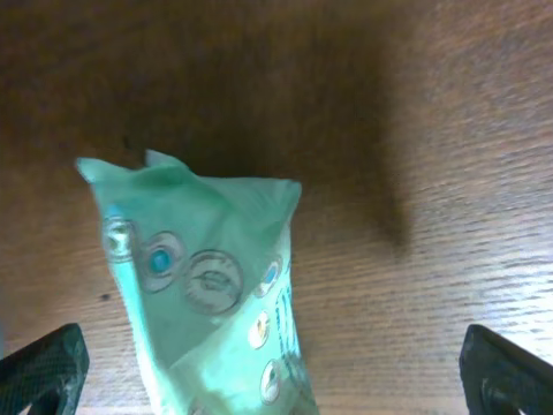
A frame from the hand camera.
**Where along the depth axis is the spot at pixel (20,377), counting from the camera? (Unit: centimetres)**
I'd say 7.0 cm.

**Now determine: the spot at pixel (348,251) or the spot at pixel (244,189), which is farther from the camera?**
My answer is the spot at pixel (348,251).

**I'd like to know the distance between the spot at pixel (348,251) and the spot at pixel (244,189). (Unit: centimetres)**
Around 5.1 cm.

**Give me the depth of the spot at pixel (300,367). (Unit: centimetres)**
13.2 cm from the camera.

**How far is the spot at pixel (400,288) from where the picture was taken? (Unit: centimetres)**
Around 12.4 cm.

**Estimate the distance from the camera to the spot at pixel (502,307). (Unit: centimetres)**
Estimated at 11.8 cm.

